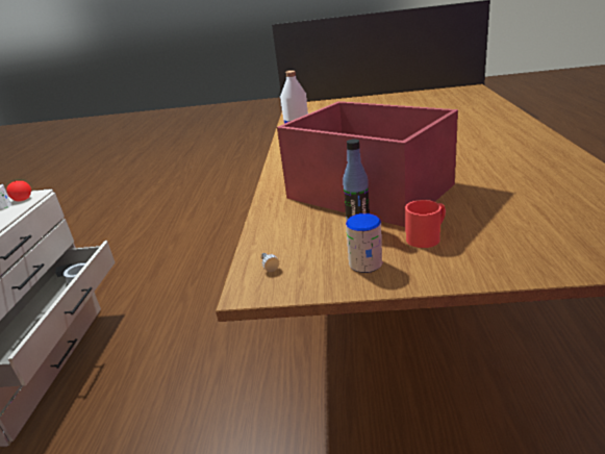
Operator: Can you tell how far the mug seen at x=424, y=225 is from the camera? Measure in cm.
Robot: 103.2
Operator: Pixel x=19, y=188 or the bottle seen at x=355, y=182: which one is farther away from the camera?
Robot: pixel x=19, y=188
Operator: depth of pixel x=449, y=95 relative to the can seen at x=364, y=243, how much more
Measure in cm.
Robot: 134.5
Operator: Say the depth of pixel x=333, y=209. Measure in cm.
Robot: 129.1
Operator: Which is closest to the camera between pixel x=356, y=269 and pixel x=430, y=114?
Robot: pixel x=356, y=269
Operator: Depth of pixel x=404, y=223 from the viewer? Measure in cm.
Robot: 115.2
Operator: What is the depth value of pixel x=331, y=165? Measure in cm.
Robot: 122.5
